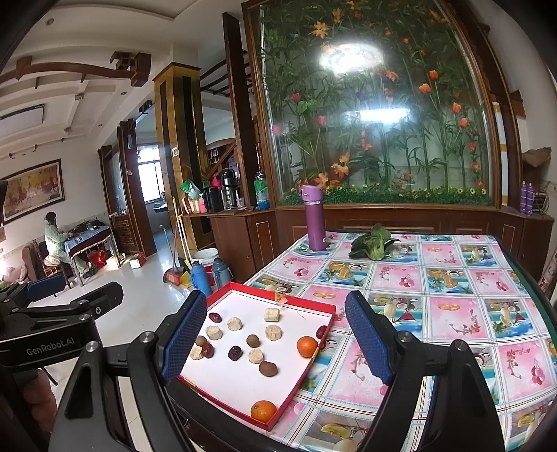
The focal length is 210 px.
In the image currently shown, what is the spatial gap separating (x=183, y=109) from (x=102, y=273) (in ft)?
9.519

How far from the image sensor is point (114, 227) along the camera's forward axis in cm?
360.4

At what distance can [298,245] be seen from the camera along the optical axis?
757mm

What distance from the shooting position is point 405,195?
1267mm

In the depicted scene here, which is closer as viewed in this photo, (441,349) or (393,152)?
(441,349)

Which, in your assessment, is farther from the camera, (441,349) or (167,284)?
(167,284)

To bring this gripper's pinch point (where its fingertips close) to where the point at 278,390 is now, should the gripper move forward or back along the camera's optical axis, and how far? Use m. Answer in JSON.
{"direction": "forward", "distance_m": 0.110}

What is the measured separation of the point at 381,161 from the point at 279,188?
0.827 metres

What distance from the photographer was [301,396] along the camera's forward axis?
22.8 cm

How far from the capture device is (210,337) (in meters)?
0.341

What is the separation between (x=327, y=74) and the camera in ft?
4.016

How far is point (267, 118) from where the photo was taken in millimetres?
1538

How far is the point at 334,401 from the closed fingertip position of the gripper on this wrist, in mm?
213

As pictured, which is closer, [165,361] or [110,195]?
[165,361]

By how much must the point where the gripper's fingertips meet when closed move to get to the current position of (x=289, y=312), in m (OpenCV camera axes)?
(0.026, 0.121, 0.287)

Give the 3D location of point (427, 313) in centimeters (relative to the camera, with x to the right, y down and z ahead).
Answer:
(29.5, 15.4, 32.1)

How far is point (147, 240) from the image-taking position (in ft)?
10.907

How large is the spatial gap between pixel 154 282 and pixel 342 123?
2584mm

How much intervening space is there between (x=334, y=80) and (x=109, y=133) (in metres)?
4.114

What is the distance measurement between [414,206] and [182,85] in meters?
2.543

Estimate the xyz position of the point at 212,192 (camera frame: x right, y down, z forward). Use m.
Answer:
(-0.559, -0.381, 1.818)

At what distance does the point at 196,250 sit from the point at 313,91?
6.266 ft

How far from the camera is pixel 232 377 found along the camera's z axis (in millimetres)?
265

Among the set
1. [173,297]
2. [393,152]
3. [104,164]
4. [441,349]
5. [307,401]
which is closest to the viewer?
[441,349]

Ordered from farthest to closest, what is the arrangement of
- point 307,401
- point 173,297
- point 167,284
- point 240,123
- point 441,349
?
point 167,284
point 173,297
point 240,123
point 307,401
point 441,349

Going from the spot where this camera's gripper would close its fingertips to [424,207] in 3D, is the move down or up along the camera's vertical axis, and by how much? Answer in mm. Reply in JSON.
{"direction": "up", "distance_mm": 220}

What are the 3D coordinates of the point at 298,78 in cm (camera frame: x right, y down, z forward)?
(17.3, -120.6, 132.3)
